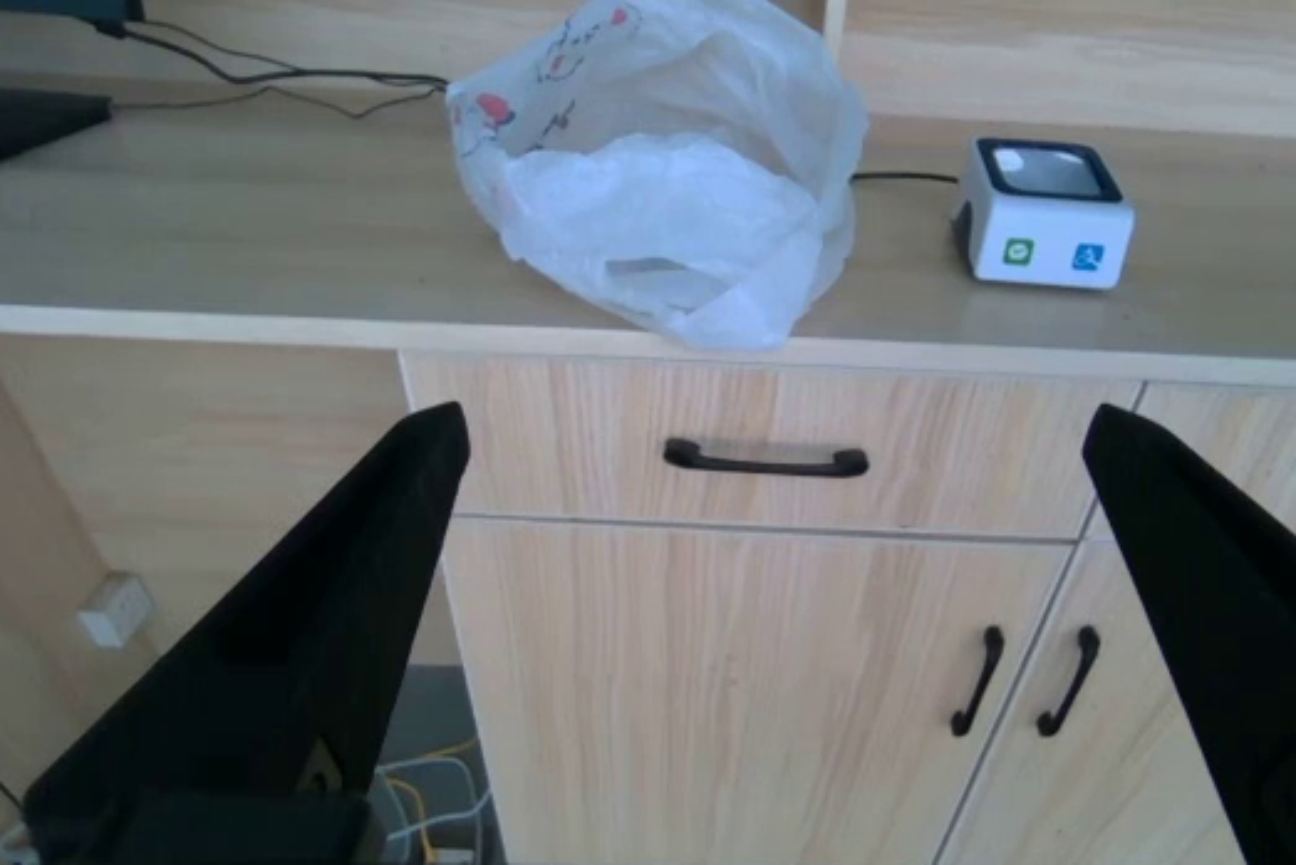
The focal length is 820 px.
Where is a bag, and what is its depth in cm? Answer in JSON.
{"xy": [687, 162], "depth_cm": 42.1}
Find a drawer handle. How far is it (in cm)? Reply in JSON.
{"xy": [1051, 720], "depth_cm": 68.9}
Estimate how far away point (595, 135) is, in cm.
64.5
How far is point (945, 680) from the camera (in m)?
0.67
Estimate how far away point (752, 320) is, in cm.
43.6
